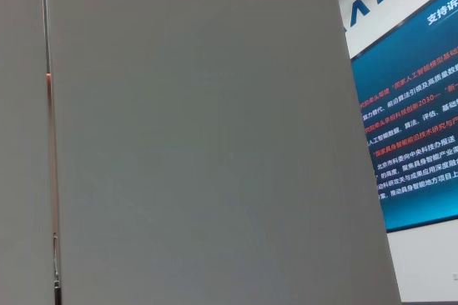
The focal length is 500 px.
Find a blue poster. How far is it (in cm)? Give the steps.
Pixel: (406, 72)
Edges: (405, 22), (405, 228)
Span in pixels = 228 - 22 = 206 px
Actual span: about 242.4 cm
Distance = focal length * actual span / span in pixels = 500 * 242.4 / 206 = 588.3 cm
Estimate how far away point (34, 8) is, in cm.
50.5
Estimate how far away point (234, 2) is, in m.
0.613
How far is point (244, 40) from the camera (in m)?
0.603
